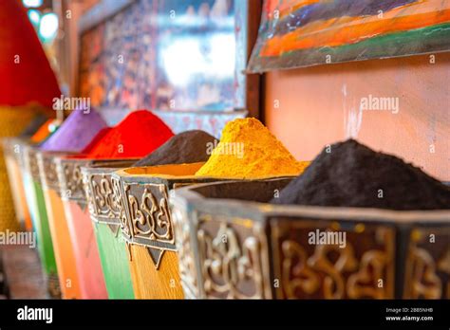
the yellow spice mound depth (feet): 9.1
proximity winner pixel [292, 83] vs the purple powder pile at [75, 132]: pixel [292, 83]
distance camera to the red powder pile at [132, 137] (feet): 11.5
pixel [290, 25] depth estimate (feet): 12.0
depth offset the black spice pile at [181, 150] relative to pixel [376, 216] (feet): 3.6
